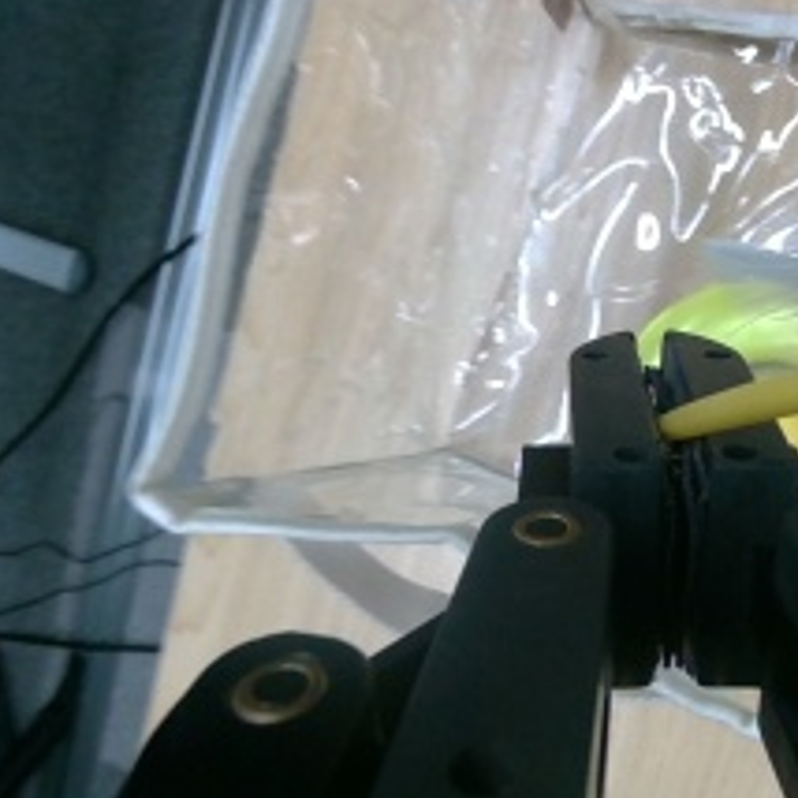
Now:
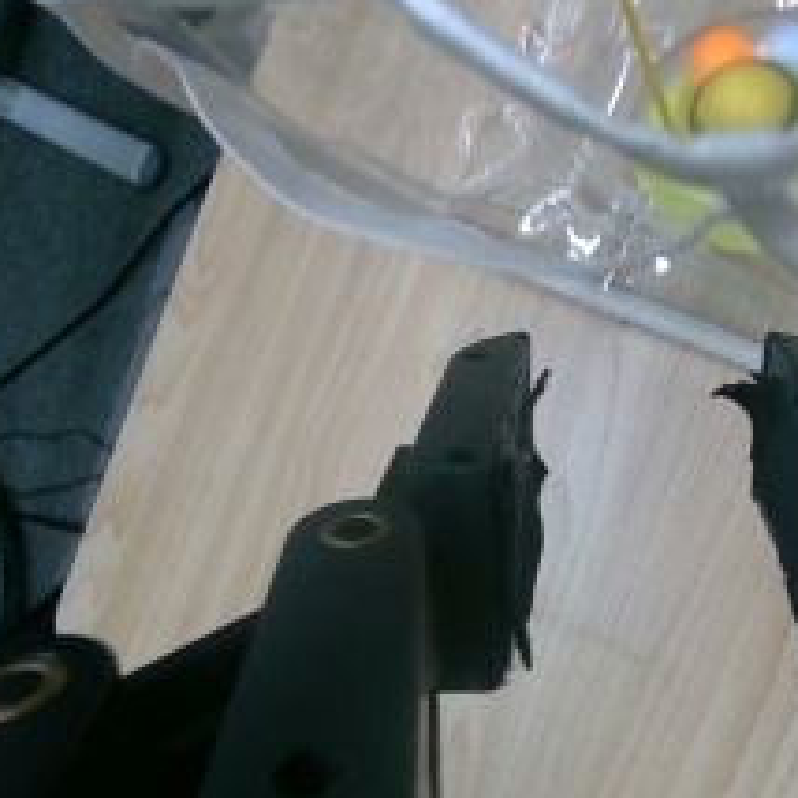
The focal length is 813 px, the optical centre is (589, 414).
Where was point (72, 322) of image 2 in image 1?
[17, 435]
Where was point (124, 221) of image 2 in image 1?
[58, 329]
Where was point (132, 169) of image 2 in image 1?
[58, 276]
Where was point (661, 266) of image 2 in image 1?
hidden
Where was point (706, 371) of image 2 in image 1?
hidden
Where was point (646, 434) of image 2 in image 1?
hidden
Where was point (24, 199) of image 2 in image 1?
out of view
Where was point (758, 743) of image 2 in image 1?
out of view
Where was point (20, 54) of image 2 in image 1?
out of view
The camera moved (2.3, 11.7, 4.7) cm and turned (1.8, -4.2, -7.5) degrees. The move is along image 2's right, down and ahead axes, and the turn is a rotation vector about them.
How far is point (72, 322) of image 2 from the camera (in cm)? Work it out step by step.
Same point in image 1: (17, 435)
Lens distortion: small
Corrected for the turn = (17, 435) rotated by (-1.8, 4.2, 7.5) degrees = (102, 391)
Parallax in y = 391 - 322 = 69 px
Pixels from centre = 391 - 414 = -23 px
Depth = (focal length * move down - pixels from centre * move ahead) / parallax = (813 * 11.7 - (-23) * 4.7) / 69 = (9512.1 - (-108.1)) / 69 = 9620.2 / 69 = 139.4 cm
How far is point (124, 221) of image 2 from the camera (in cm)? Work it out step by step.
Same point in image 1: (58, 329)
Lens distortion: small
Corrected for the turn = (58, 329) rotated by (-1.8, 4.2, 7.5) degrees = (154, 296)
Parallax in y = 296 - 221 = 75 px
Pixels from centre = 296 - 414 = -118 px
Depth = (focal length * move down - pixels from centre * move ahead) / parallax = (813 * 11.7 - (-118) * 4.7) / 75 = (9512.1 - (-554.6)) / 75 = 10066.7 / 75 = 134.2 cm
